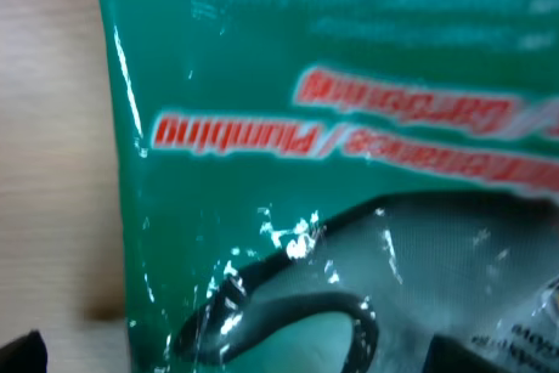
The packet sits 6.1 centimeters from the gripper's fingertips.
